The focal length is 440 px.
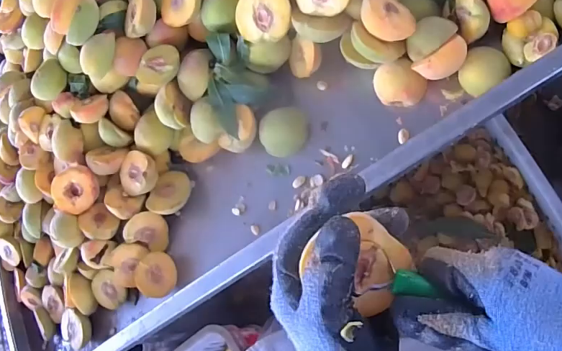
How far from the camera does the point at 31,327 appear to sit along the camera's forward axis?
0.720 metres

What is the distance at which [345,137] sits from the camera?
0.501 meters

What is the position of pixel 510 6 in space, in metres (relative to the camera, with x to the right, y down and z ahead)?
(0.227, -0.180, 0.387)

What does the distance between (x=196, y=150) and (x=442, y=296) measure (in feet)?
1.357

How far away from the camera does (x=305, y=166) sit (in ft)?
1.693

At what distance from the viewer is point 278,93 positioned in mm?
561

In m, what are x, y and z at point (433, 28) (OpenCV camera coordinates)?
(0.155, -0.158, 0.431)

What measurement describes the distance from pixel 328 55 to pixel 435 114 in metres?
0.150

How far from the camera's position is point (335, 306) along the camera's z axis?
0.227 metres

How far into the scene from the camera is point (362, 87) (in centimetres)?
50.1

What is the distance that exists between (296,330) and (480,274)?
4.29 inches

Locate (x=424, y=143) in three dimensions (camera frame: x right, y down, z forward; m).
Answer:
(0.135, -0.031, 0.405)

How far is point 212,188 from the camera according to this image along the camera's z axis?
58.0 cm

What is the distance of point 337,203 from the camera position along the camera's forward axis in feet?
0.861

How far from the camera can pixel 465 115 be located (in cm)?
39.6
